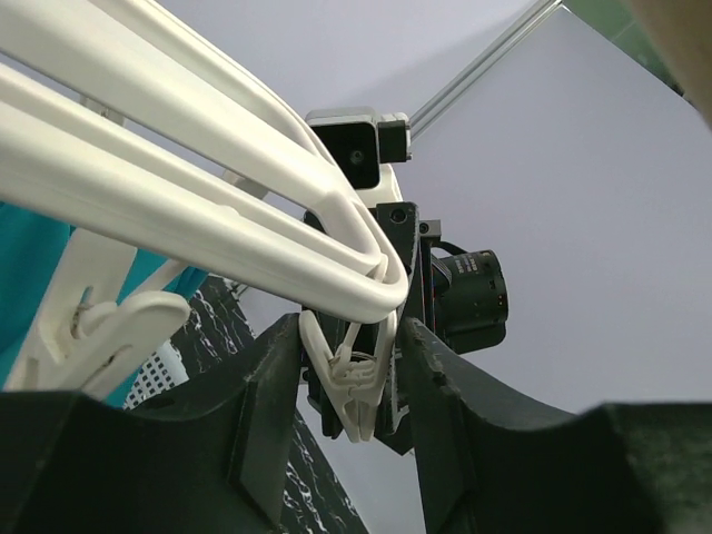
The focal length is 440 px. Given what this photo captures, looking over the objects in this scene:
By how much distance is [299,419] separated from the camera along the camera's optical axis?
35.29 inches

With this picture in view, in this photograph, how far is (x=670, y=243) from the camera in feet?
2.439

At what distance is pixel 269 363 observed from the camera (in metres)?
0.099

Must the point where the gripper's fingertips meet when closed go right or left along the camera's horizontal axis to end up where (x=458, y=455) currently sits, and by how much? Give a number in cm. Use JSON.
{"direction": "right", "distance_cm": 1.9}

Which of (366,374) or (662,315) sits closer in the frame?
(366,374)

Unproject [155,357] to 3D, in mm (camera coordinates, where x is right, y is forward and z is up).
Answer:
(-274, 584, -117)

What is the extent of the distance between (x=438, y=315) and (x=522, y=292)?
0.588 metres

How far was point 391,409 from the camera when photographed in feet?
0.506

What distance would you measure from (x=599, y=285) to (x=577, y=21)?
527 millimetres

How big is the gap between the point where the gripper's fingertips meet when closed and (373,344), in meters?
0.014

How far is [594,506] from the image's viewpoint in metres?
0.040

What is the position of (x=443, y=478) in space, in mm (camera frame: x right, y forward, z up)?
(17, 86, -41)

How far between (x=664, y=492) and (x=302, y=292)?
0.279 ft

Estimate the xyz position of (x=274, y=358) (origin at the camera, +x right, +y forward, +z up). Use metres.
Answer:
(-0.020, 0.104, -0.021)

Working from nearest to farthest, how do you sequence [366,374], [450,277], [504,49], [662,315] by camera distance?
[366,374] → [450,277] → [662,315] → [504,49]

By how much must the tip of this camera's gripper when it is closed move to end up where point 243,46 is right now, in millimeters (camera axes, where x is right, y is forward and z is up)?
(-157, 446, 331)

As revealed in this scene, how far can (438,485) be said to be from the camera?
3.53 inches

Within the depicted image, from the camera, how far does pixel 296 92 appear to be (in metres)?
0.712

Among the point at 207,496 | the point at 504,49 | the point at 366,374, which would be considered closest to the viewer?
the point at 207,496

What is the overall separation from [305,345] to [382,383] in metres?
0.028

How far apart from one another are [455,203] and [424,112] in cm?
20.8

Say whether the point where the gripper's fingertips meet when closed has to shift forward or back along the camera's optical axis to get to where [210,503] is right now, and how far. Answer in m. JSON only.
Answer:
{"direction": "back", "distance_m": 0.085}

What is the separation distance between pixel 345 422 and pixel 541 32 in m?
0.985

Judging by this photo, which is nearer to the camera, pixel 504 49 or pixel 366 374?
pixel 366 374

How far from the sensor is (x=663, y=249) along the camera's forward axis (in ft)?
2.449

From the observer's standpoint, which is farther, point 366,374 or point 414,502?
point 414,502

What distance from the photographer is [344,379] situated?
0.143m
